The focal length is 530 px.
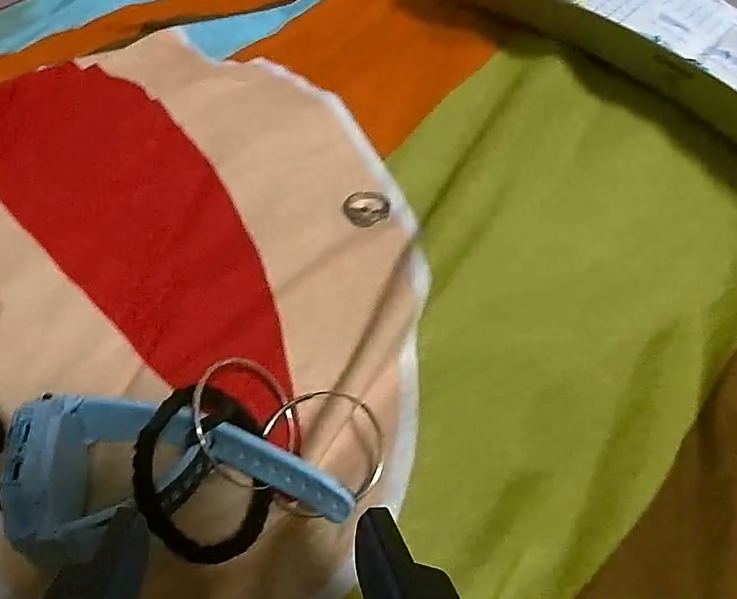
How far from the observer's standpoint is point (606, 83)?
271 millimetres

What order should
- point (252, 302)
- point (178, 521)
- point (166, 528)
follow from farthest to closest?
point (252, 302), point (178, 521), point (166, 528)

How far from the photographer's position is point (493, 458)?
17.7 centimetres

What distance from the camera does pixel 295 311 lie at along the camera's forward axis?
0.682 feet

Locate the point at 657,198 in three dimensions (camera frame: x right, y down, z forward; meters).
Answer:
(0.148, -0.055, 0.237)

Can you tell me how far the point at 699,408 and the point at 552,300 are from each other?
0.265 feet

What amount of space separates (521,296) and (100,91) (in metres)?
0.300

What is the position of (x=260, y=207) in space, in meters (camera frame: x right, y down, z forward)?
(-0.049, -0.044, 0.246)

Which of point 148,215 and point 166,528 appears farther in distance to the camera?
point 148,215

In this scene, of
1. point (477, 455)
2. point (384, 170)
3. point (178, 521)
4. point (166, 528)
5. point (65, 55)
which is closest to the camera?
point (166, 528)

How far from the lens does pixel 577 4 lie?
0.250m

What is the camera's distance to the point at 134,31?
0.598m

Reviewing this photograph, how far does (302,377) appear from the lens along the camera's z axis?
19.0 centimetres

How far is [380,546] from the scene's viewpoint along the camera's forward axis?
0.097 m

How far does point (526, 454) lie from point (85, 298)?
0.613 feet

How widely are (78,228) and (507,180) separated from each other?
20.7 cm

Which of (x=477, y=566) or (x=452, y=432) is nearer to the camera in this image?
(x=477, y=566)

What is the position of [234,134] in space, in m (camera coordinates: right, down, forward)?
(-0.069, -0.093, 0.278)

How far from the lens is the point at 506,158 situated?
0.828 ft

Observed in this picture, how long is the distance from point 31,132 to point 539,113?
1.013 feet

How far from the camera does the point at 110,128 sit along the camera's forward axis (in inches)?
11.12

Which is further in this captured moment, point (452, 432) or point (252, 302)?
point (252, 302)

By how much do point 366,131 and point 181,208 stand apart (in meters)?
0.107
